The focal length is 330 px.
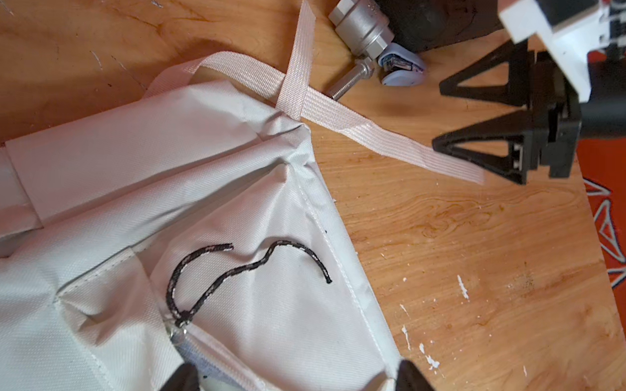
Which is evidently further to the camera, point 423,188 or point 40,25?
point 423,188

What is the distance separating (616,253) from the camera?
66.0 centimetres

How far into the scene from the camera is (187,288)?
16.9cm

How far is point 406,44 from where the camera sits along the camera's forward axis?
0.38m

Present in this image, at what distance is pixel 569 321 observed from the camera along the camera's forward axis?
0.51 m

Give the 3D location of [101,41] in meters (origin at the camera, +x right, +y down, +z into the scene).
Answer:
(-0.159, -0.108, 0.240)

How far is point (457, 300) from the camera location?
39.4cm

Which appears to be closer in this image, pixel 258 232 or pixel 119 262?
pixel 119 262

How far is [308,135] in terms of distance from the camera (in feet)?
0.87

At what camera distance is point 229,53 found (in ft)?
0.88

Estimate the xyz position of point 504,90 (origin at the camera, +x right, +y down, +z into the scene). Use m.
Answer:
(0.186, -0.097, 0.337)

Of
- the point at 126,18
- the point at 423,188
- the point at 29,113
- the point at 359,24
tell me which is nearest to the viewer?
the point at 29,113

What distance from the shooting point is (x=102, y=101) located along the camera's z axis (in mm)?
234

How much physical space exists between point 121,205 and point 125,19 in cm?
15.8

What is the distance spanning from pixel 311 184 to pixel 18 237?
185 millimetres

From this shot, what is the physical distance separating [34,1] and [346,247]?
285 mm

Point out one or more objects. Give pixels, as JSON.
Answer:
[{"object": "black cord", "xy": [248, 268]}]
